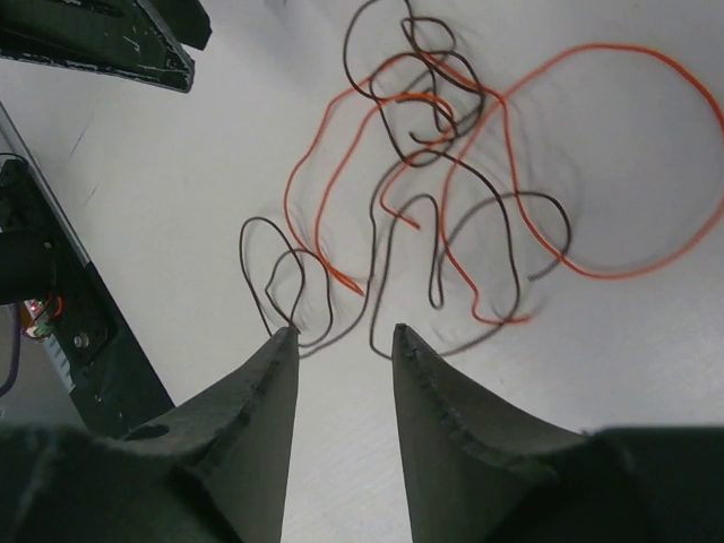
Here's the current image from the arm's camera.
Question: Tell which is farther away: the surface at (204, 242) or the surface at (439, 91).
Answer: surface at (204, 242)

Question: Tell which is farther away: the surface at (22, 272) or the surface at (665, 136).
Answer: surface at (22, 272)

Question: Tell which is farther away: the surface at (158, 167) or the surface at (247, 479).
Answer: surface at (158, 167)

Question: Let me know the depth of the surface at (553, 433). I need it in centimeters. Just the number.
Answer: 6.7

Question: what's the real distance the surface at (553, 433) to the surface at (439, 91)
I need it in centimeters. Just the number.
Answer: 21.0

